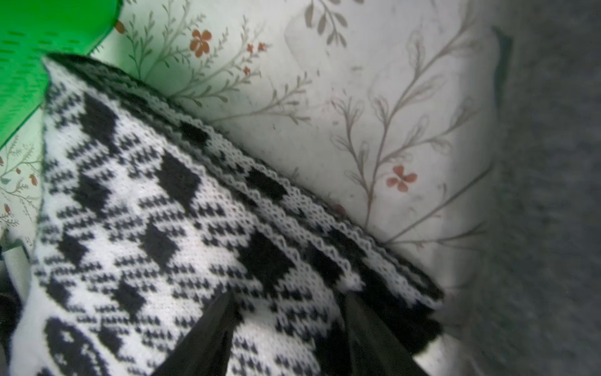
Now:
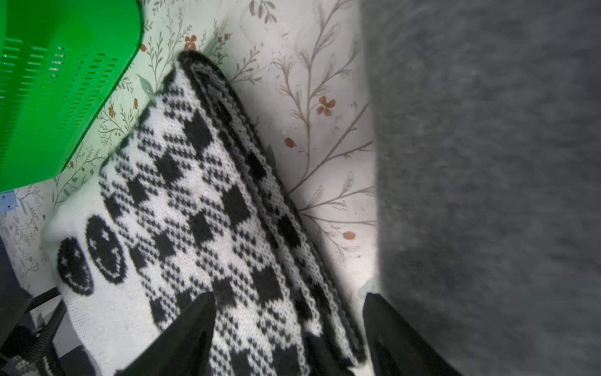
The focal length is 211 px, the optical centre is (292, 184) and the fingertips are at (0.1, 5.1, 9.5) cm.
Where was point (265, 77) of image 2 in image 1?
[317, 119]
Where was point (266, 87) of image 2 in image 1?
[315, 133]
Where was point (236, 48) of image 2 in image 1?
[276, 68]
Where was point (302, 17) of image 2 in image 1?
[387, 51]
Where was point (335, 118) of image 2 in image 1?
[411, 197]
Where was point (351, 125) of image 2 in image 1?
[433, 211]
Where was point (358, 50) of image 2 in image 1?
[466, 119]
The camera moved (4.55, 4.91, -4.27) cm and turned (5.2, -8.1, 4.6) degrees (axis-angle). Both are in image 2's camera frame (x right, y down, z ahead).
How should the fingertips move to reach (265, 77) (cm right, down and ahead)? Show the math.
In image 1: (317, 119)
Lens distortion: small
Without the rotation = (317, 119) rotated by (-5.2, 8.1, -4.6) degrees = (342, 135)
Disparity in x = 342 - 265 = 77 px
Pixels from centre = 342 - 292 = 50 px
Depth = (focal length * move right - pixels from centre * move ahead) / disparity = (211 * 4.55 - 50 * (-4.27)) / 77 = (960.05 - (-213.5)) / 77 = 1173.55 / 77 = 15.2 cm
Right of the camera: about -1.9 cm
Down from the camera: about -7.2 cm
From the fingertips = (right, down, depth) - fingertips = (-1.9, -7.2, 15.2) - (0.1, 5.1, 9.5) = (-2.0, -12.3, 5.7) cm
Between the fingers? no
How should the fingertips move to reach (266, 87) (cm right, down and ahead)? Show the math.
In image 1: (315, 133)
Lens distortion: small
Without the rotation = (315, 133) rotated by (-5.2, 8.1, -4.6) degrees = (342, 149)
Disparity in x = 342 - 266 = 76 px
Pixels from centre = 342 - 292 = 50 px
Depth = (focal length * move right - pixels from centre * move ahead) / disparity = (211 * 4.55 - 50 * (-4.27)) / 76 = (960.05 - (-213.5)) / 76 = 1173.55 / 76 = 15.4 cm
Right of the camera: about -1.9 cm
Down from the camera: about -6.6 cm
From the fingertips = (right, down, depth) - fingertips = (-1.9, -6.6, 15.4) - (0.1, 5.1, 9.5) = (-2.0, -11.7, 5.9) cm
Between the fingers? no
